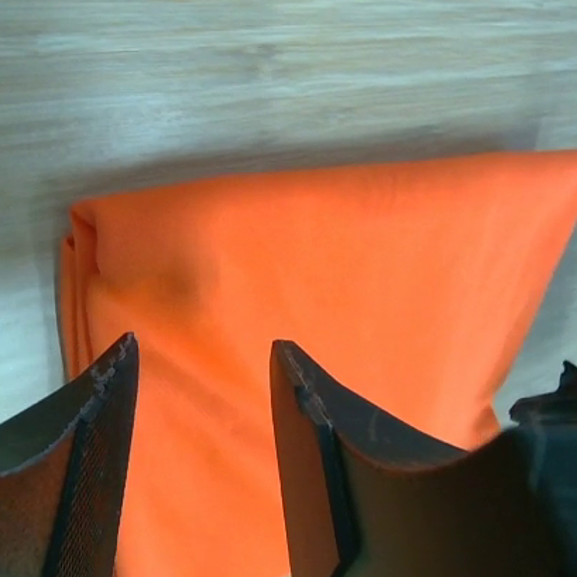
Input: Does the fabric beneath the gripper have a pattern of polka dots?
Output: No, the fabric is plain and has no polka dots.
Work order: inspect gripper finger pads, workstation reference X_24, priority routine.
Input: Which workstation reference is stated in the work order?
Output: The workstation reference stated in the work order is X_24.
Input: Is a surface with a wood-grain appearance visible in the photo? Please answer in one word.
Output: Yes
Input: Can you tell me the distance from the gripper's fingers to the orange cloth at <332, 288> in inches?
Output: Something like 2.8 inches.
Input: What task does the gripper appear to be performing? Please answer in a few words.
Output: Folding or handling a cloth
